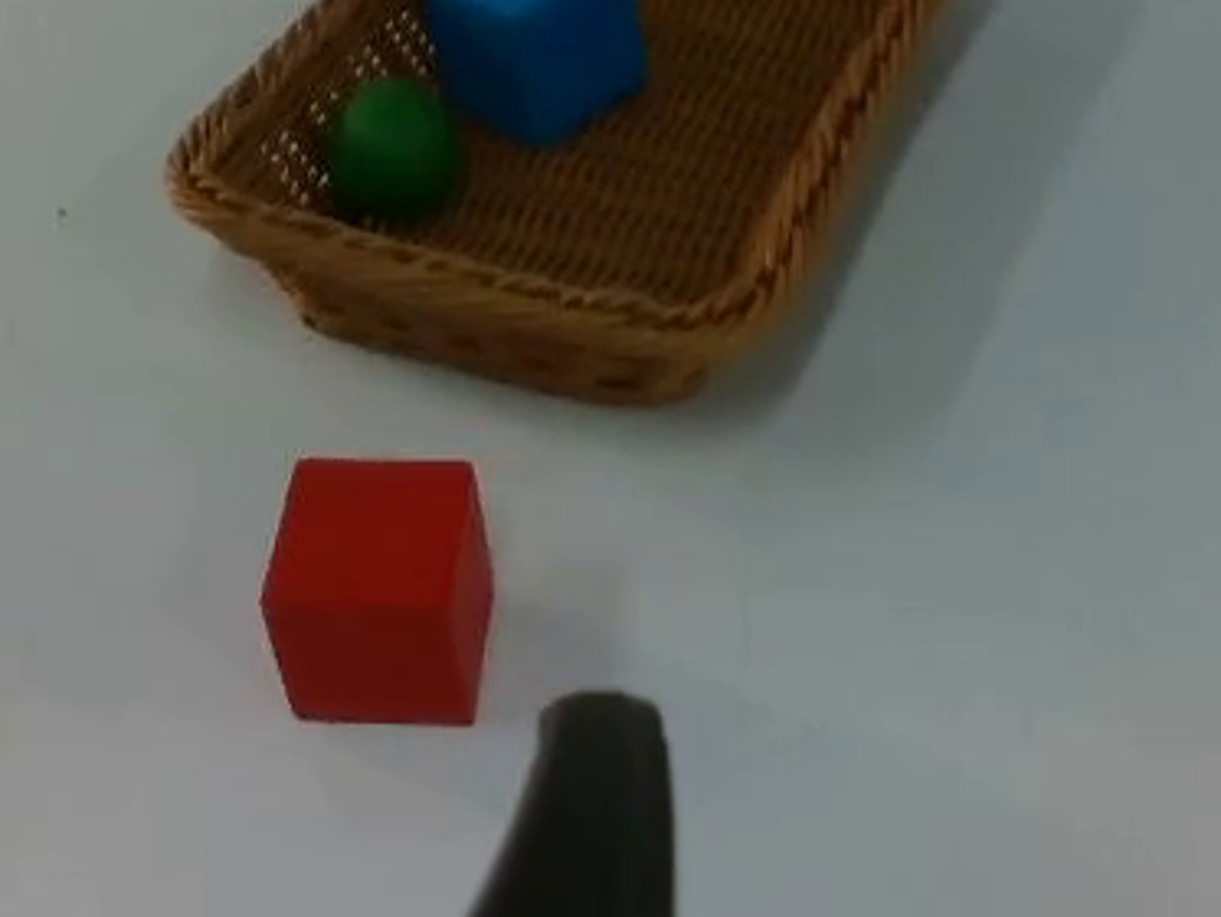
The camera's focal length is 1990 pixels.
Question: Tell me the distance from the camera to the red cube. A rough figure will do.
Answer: About 0.48 m

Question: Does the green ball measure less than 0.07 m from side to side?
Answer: Yep

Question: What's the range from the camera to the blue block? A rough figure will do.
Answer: About 0.63 m

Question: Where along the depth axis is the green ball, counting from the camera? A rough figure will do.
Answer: About 0.61 m

